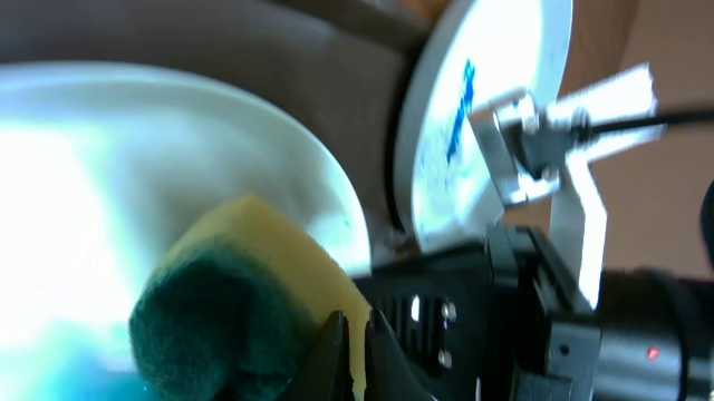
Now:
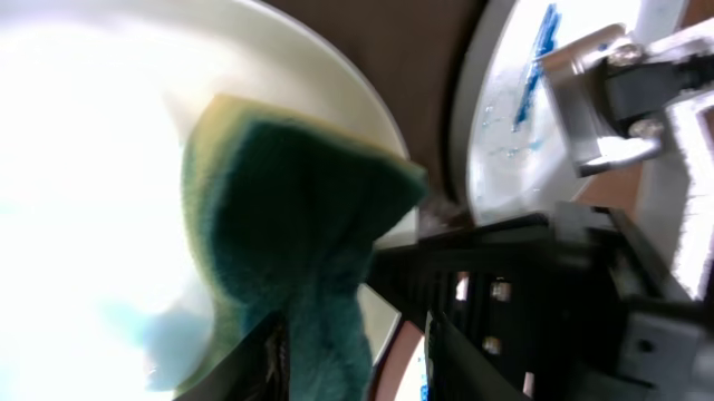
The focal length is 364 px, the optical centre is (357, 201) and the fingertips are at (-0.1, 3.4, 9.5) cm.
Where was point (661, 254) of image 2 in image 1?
[569, 268]
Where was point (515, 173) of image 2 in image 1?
[450, 199]
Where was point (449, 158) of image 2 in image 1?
[394, 194]
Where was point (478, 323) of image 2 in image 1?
[431, 340]
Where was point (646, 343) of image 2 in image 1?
[564, 348]
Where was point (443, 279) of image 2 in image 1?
[398, 304]
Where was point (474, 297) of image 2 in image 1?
[427, 319]
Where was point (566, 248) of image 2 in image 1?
[500, 271]
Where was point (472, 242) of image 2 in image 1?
[421, 268]
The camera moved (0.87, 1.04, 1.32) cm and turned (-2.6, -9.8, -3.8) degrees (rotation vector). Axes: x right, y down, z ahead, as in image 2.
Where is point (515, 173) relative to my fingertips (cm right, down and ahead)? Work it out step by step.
In image 1: (450, 199)
Lens distortion: small, but the parallax is too slight for a reliable depth
Depth ≈ 22.4 cm
Right of the camera = (x − centre x) × depth ÷ focal length = (515 − 357) × 22.4 ÷ 364 = 9.7 cm
Down from the camera = (y − centre y) × depth ÷ focal length = (173 − 201) × 22.4 ÷ 364 = -1.7 cm
Offset = (right, down, depth) − fingertips = (9.7, -1.7, 22.4) − (-0.1, 3.4, 9.5) = (9.8, -5.1, 12.9) cm
If I closed now, would that point be between the fingertips? no
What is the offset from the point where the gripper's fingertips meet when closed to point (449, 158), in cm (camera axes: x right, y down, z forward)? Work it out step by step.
In image 1: (394, 194)
Lens distortion: small
With the camera's turn undone = (394, 194) rotated by (2.6, 9.8, 3.8) degrees = (460, 182)
Parallax in y = 182 − 158 = 24 px
Pixels from centre = 182 − 201 = -19 px
Depth = (focal length × move down − pixels from centre × move ahead) ÷ parallax = (364 × 1.04 − (-19) × 1.32) ÷ 24 = (378.56 − (-25.08)) ÷ 24 = 403.64 ÷ 24 = 16.8 cm
Right of the camera = (x − centre x) × depth ÷ focal length = (449 − 357) × 16.8 ÷ 364 = 4.2 cm
Down from the camera = (y − centre y) × depth ÷ focal length = (158 − 201) × 16.8 ÷ 364 = -2.0 cm
Offset = (right, down, depth) − fingertips = (4.2, -2.0, 16.8) − (-0.1, 3.4, 9.5) = (4.3, -5.4, 7.3) cm
If I closed now, would that point be between the fingertips? no
